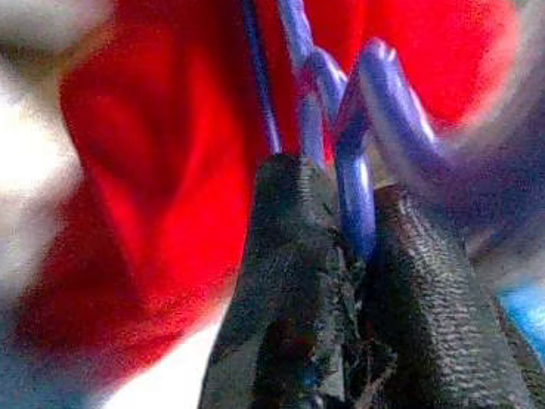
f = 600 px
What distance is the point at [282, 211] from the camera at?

75 millimetres.

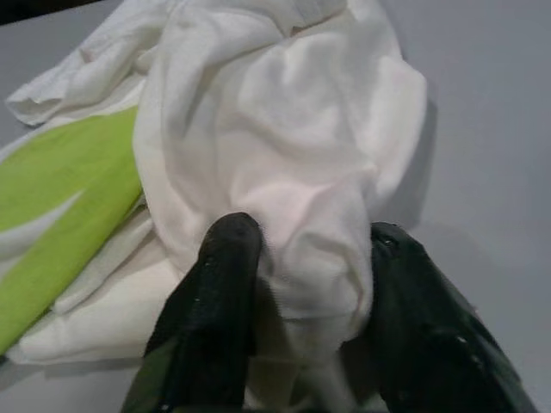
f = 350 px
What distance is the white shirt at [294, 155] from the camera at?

104 millimetres.

